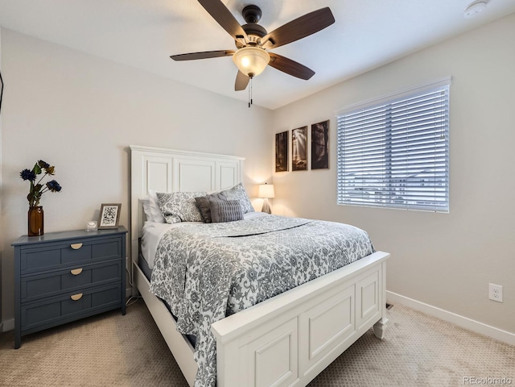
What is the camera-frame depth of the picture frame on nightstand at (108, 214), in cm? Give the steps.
Edge pixels: (109, 203), (109, 229)
Physical size across the line of sight ≈ 26.5 cm
Size in the image = 229 - 203 = 26 px
Focal length ≈ 230 px
Distance = focal length × physical size / size in the image = 230 × 26.5 / 26 = 234.4 cm
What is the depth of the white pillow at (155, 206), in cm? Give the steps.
Edge pixels: (149, 189), (159, 222)
Physical size across the line of sight ≈ 37.4 cm
Size in the image = √((159 - 149)² + (222 - 189)²) = 34 px
Distance = focal length × physical size / size in the image = 230 × 37.4 / 34 = 253.0 cm
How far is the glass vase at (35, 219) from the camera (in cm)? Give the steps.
Edge pixels: (35, 205), (35, 236)
Physical size across the line of sight ≈ 26.1 cm
Size in the image = 236 - 205 = 31 px
Distance = focal length × physical size / size in the image = 230 × 26.1 / 31 = 193.6 cm
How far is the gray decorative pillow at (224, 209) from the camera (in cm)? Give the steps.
Edge pixels: (210, 210), (242, 211)
Physical size across the line of sight ≈ 33.3 cm
Size in the image = √((242 - 210)² + (211 - 210)²) = 32 px
Distance = focal length × physical size / size in the image = 230 × 33.3 / 32 = 239.3 cm
